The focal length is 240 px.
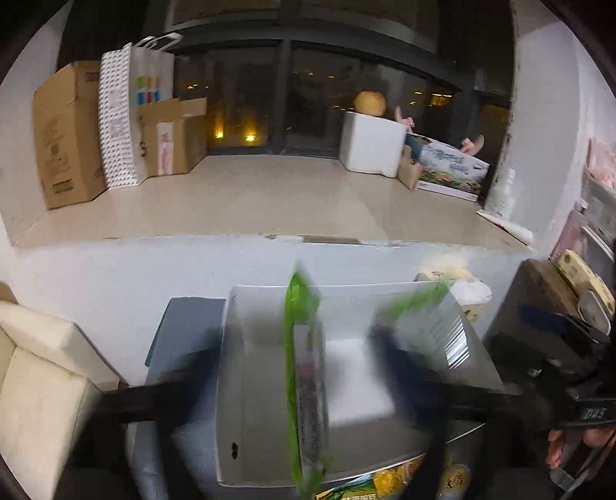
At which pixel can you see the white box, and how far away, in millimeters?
(246, 385), 274 millimeters

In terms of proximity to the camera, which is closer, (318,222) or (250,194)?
(318,222)

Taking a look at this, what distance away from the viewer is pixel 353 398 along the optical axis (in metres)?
0.271

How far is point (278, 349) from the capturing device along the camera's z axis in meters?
0.325

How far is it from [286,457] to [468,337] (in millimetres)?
263

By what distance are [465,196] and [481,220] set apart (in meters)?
0.169

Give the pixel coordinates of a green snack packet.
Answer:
(306,389)

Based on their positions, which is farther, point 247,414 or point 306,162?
point 306,162

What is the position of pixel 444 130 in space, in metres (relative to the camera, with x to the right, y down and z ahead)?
(0.582, -0.556, 0.727)

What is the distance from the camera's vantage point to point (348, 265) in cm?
37.1

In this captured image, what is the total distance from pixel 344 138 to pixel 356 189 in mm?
238

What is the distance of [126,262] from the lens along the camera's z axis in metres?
0.320

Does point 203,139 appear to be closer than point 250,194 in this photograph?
No

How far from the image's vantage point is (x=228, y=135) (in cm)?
70.3

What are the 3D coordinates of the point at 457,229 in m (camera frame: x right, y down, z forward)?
(0.339, -0.082, 0.437)

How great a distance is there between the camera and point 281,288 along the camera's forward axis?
0.265 metres

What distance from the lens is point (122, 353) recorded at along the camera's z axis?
495 mm

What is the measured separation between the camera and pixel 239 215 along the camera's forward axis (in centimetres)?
37.2

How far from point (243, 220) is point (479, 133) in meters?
0.964
